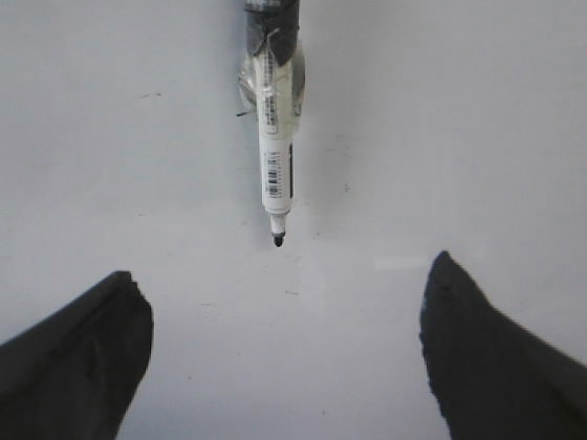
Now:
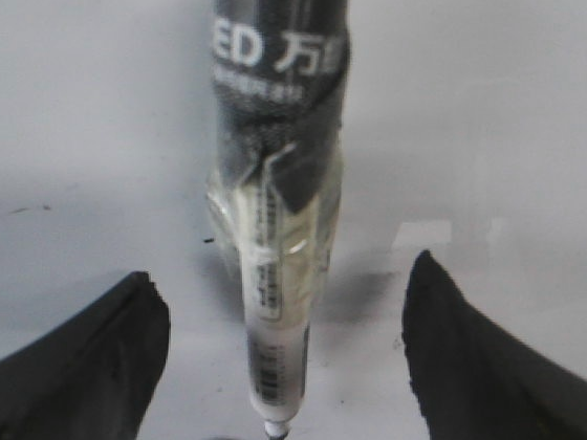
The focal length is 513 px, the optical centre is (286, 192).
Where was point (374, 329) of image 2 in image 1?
[333, 177]
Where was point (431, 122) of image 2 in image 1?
[349, 43]
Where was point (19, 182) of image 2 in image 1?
[146, 79]
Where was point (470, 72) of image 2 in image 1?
[364, 16]
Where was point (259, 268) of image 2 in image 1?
[266, 101]
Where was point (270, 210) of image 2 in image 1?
[270, 65]
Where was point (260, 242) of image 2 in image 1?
[266, 85]
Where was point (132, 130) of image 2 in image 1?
[203, 49]
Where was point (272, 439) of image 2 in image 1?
[275, 237]
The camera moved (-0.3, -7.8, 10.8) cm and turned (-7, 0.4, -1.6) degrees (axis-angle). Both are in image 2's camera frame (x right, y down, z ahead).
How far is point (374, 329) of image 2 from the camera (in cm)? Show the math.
Match in image 1: (333, 177)
Lens distortion: small
Without the rotation = (333, 177) rotated by (7, -0.4, 1.6) degrees = (331, 115)
Disparity in y = 115 - 329 = -214 px
Pixels from centre = 115 - 192 = -77 px
Depth = (focal length · move down - pixels from centre · move ahead) / disparity = (513 · (-7.8) - (-77) · 10.8) / (-214) = (-4001.4 - (-831.6)) / (-214) = -3169.8 / (-214) = 14.8 cm
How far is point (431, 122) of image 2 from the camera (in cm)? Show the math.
Match in image 1: (349, 43)
Lens distortion: small
Without the rotation = (349, 43) rotated by (7, -0.4, 1.6) degrees = (353, -26)
Disparity in y = -26 - 122 = -148 px
Pixels from centre = -26 - 192 = -218 px
Depth = (focal length · move down - pixels from centre · move ahead) / disparity = (513 · (-7.8) - (-218) · 10.8) / (-148) = (-4001.4 - (-2354.4)) / (-148) = -1647 / (-148) = 11.1 cm
